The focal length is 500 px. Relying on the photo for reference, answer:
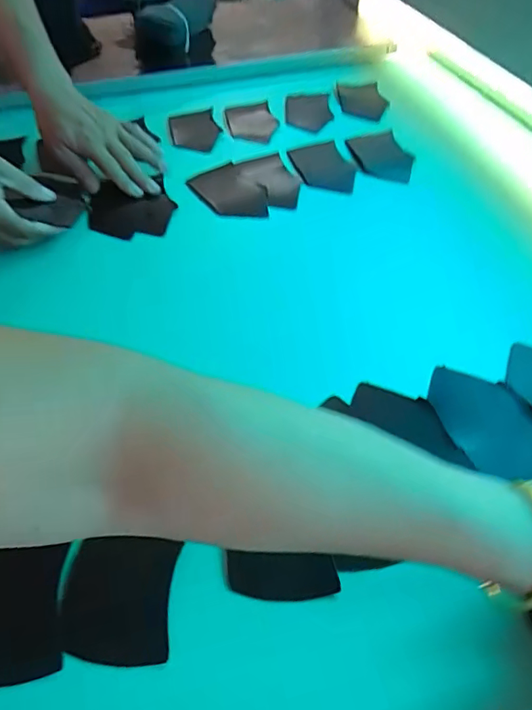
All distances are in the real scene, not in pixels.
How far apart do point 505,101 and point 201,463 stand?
3.359ft

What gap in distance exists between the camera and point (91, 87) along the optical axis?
0.891m

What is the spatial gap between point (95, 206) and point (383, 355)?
0.469 meters

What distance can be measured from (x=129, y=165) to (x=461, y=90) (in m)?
0.683

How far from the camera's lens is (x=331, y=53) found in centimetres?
95.3

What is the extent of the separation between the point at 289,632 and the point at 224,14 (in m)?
1.302

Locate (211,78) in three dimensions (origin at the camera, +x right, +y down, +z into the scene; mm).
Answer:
(-99, -500, 912)

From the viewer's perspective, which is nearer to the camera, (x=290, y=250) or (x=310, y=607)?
(x=310, y=607)

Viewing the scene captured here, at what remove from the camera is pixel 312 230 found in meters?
0.660

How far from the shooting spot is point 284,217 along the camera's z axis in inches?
25.04

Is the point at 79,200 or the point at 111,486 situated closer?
the point at 111,486

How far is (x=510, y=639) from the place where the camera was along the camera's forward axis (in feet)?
1.009

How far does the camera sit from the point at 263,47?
928 mm

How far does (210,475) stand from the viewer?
0.198 m

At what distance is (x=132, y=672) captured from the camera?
306mm

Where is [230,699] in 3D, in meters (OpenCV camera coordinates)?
(-0.021, 0.204, 0.299)

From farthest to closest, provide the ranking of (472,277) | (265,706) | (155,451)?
(472,277) > (265,706) > (155,451)

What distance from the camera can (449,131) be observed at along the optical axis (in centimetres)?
76.5

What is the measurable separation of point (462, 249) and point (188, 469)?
0.654 m

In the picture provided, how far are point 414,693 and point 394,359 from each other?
1.795ft

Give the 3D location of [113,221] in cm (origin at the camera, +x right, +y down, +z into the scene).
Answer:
(-18.7, -16.4, 61.8)

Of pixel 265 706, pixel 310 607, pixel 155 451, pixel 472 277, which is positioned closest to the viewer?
pixel 155 451

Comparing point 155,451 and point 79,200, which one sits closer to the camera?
point 155,451
